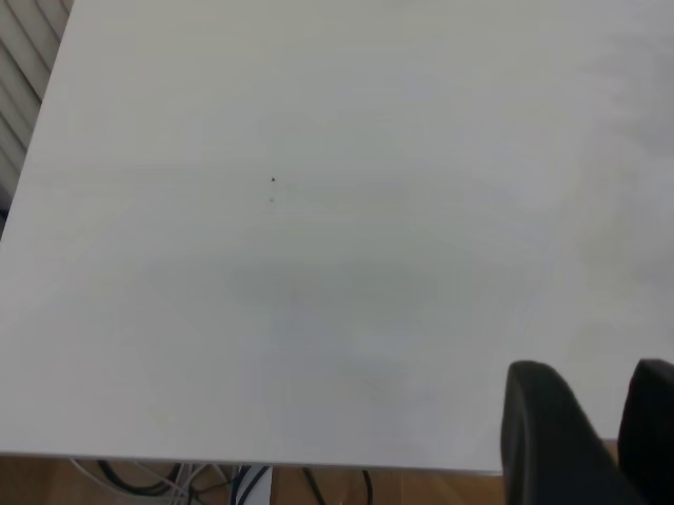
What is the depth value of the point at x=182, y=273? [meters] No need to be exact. 0.51
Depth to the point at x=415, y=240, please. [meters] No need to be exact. 0.52
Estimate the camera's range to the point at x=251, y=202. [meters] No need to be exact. 0.54
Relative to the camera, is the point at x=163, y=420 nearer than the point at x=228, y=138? Yes
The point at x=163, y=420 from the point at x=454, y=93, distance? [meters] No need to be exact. 0.37
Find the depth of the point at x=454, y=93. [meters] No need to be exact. 0.59
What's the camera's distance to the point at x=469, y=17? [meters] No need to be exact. 0.63
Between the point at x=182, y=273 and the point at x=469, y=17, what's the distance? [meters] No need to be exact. 0.37
